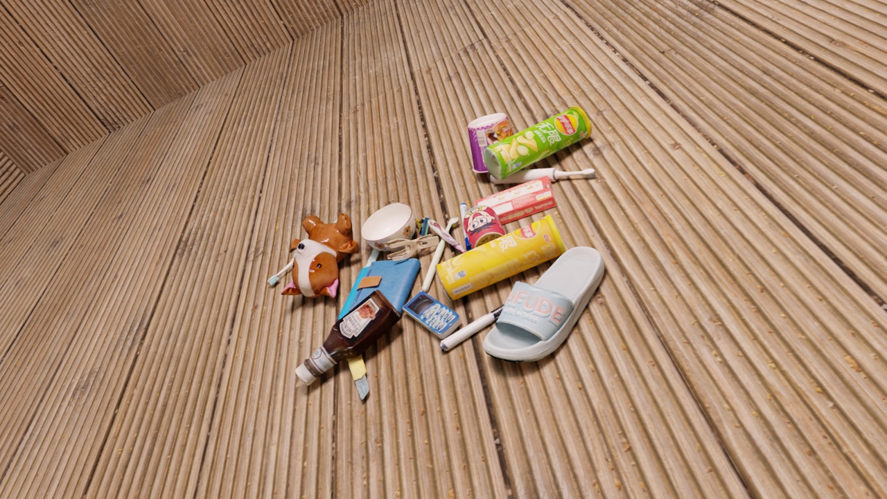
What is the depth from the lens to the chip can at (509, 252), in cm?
106.8
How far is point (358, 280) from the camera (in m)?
1.220
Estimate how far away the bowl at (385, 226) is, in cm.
127.9
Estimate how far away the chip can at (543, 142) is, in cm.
125.9
